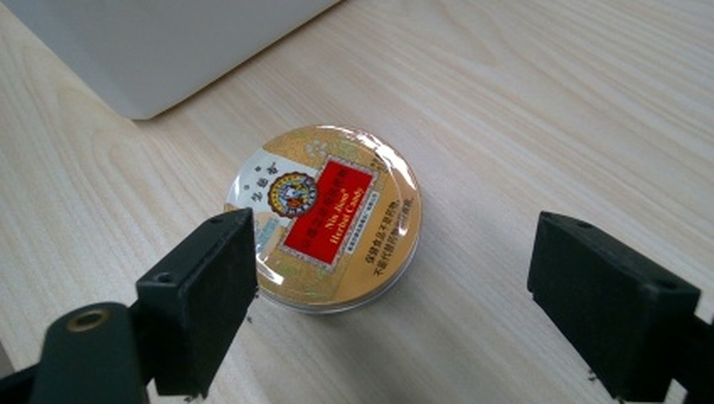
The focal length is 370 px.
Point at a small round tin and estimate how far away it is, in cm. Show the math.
Pixel: (325, 186)
Edge pixels: (294, 131), (366, 302)
Size in pixels = sqrt((366 - 294)**2 + (302 - 131)**2) = 186 px
True size ~ 7.0 cm
Distance from the camera = focal length * true size / size in pixels = 370 * 7.0 / 186 = 13.9 cm
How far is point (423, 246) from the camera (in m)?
0.148
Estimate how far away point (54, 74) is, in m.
0.193
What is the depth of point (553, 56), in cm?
19.2
